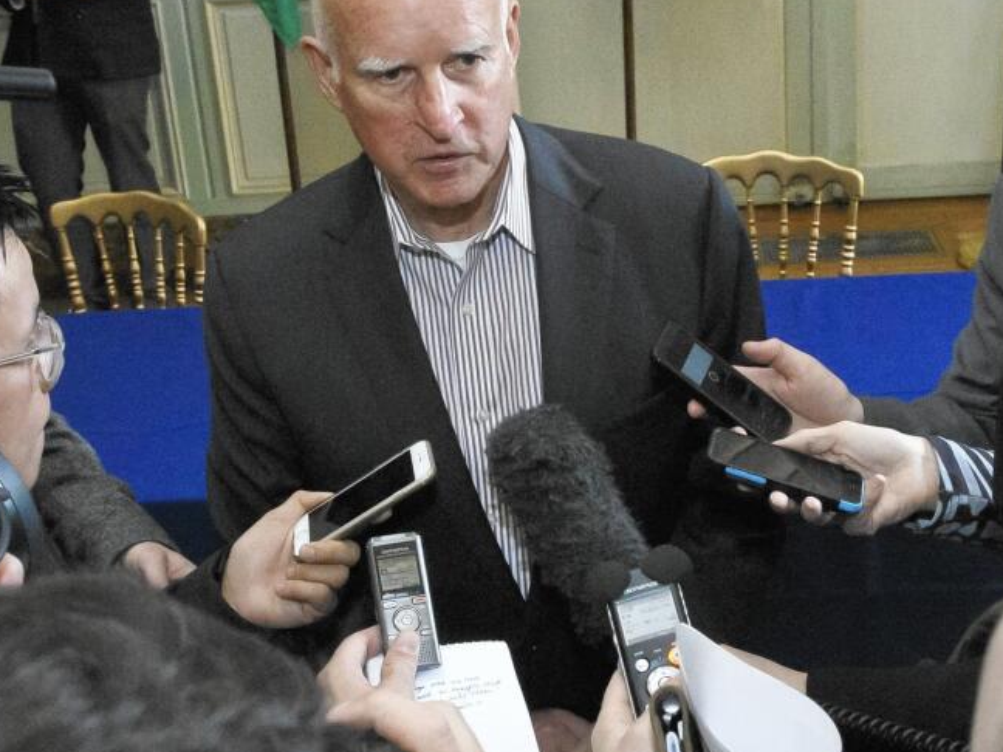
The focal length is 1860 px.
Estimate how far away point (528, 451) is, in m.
1.58
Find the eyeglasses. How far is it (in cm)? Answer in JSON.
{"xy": [34, 353], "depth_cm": 157.2}
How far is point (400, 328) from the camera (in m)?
1.82
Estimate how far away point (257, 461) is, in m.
1.85
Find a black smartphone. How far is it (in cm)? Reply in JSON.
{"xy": [787, 471], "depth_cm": 156.4}
